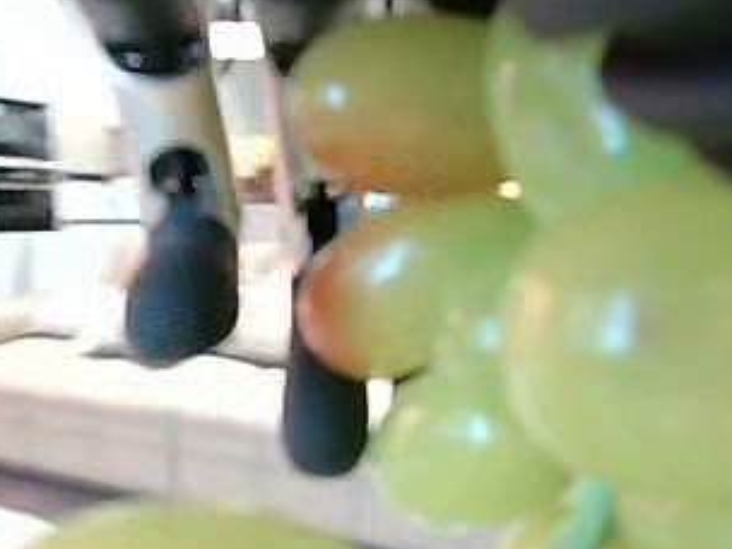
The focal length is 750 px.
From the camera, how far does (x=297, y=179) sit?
115 mm

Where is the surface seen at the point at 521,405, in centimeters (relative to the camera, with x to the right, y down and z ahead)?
(1.4, 1.1, 6.4)

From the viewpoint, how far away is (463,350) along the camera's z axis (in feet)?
0.26

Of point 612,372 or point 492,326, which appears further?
point 492,326

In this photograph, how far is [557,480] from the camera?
76 mm

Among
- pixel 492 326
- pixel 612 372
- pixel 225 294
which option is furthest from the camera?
pixel 225 294

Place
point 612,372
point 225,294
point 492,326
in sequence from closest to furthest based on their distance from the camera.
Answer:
point 612,372
point 492,326
point 225,294

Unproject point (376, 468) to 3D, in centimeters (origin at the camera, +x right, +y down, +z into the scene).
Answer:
(0.1, 2.4, 9.1)

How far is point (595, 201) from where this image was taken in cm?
6.6

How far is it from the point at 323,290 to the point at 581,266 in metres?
0.04

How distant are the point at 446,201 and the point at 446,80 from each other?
13 mm

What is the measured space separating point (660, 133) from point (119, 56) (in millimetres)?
73

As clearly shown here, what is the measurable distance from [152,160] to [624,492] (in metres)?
0.08

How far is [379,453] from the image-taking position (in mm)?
91

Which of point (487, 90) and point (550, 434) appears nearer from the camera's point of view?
point (550, 434)

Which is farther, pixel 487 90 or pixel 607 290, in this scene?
pixel 487 90

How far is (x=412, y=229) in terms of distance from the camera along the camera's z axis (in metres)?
0.09

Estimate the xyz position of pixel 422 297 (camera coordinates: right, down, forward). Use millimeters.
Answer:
(6, 2, 84)

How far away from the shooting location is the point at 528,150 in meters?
0.07

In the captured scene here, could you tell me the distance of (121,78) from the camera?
11.0 centimetres

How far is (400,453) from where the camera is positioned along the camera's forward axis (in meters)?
0.09

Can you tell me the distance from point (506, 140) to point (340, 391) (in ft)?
0.14

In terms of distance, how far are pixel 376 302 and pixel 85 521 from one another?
39mm
